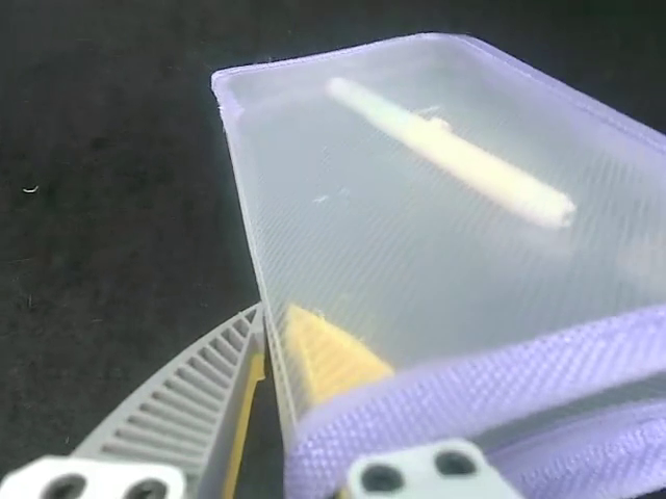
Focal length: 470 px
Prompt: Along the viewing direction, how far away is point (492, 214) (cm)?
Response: Its depth is about 23.2 centimeters.

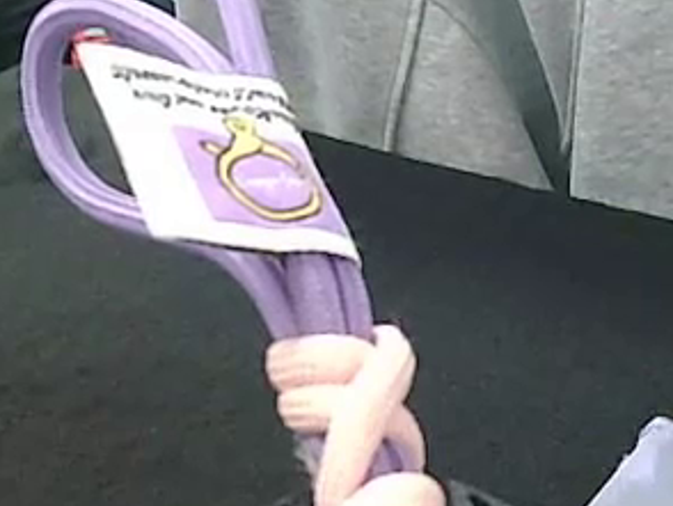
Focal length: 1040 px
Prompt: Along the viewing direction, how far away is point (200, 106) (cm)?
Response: Its depth is about 13.8 centimeters.

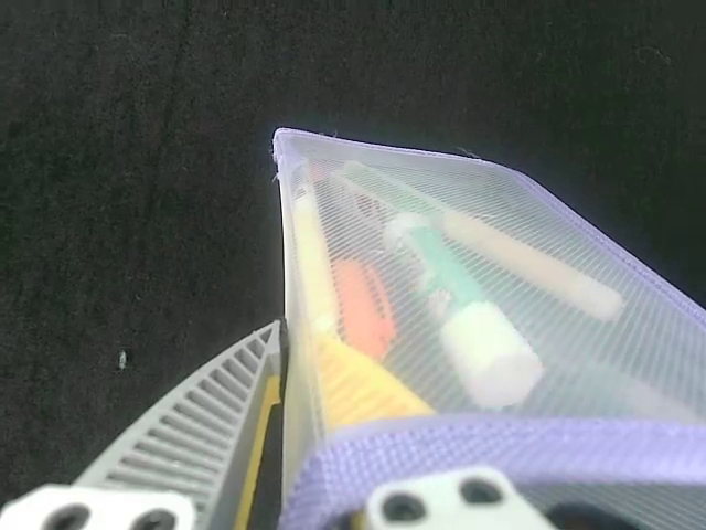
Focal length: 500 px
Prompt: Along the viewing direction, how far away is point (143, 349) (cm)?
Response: Its depth is about 24.6 centimeters.

